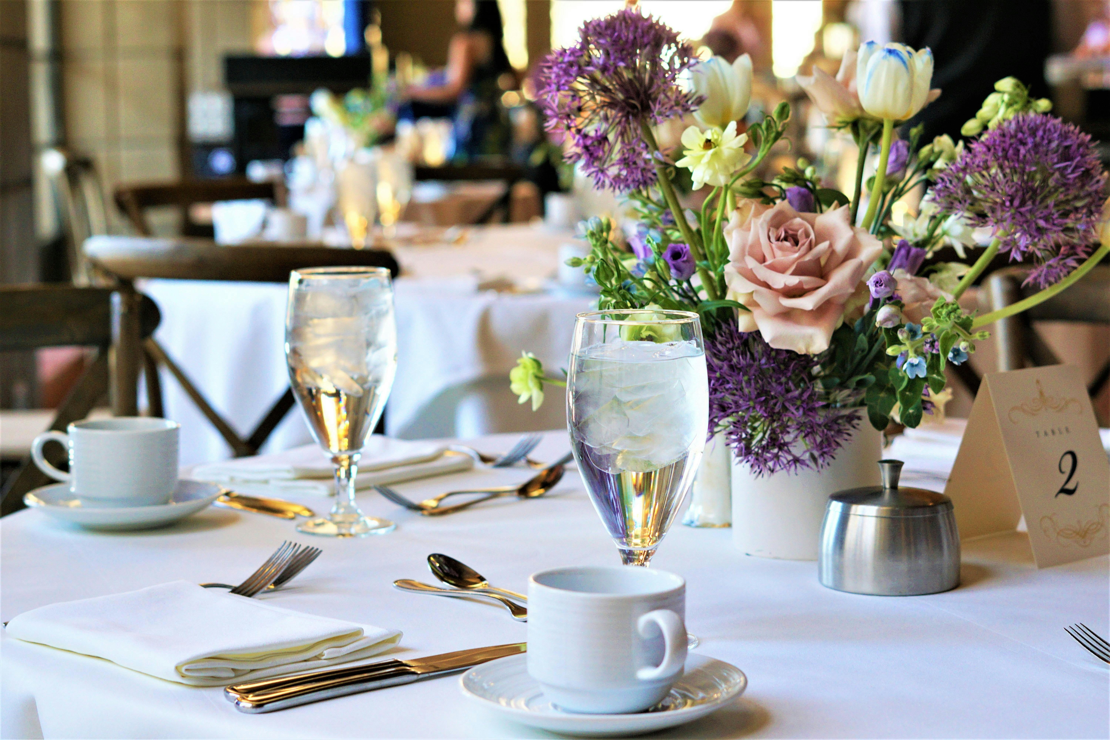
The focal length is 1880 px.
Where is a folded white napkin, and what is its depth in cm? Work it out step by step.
Position in the image: (199, 634)
Opposite edges: (9, 624), (395, 644)
Apparent size = √((395 − 9)² + (644 − 624)²) = 387 px
Physical size ≈ 22.1 cm
Distance = focal length × physical size ÷ apparent size = 1880 × 22.1 ÷ 387 = 107.4 cm
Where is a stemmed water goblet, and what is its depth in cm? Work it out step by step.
Position in the image: (341, 374)
Opposite edges: (339, 267), (345, 536)
Apparent size = √((345 − 339)² + (536 − 267)²) = 269 px
Physical size ≈ 19.2 cm
Distance = focal length × physical size ÷ apparent size = 1880 × 19.2 ÷ 269 = 134.2 cm
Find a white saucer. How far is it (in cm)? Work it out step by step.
Position in the image: (121, 516)
Opposite edges: (28, 505), (223, 492)
Apparent size = √((223 − 28)² + (505 − 492)²) = 195 px
Physical size ≈ 14.1 cm
Distance = focal length × physical size ÷ apparent size = 1880 × 14.1 ÷ 195 = 135.9 cm
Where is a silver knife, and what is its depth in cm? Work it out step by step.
Position in the image: (356, 678)
Opposite edges: (228, 700), (525, 649)
Apparent size = √((525 − 228)² + (700 − 649)²) = 301 px
Physical size ≈ 16.5 cm
Distance = focal length × physical size ÷ apparent size = 1880 × 16.5 ÷ 301 = 103.1 cm
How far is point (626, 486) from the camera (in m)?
1.09
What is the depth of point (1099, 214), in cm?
123.0
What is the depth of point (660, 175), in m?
1.24
